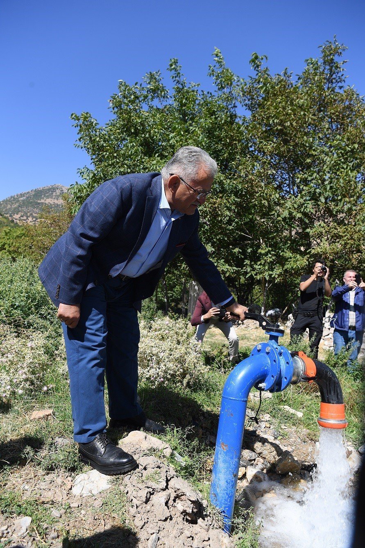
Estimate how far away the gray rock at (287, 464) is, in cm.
287.7
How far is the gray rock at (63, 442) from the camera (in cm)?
228.7
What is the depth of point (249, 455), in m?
2.908
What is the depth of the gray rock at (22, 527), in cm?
164.0
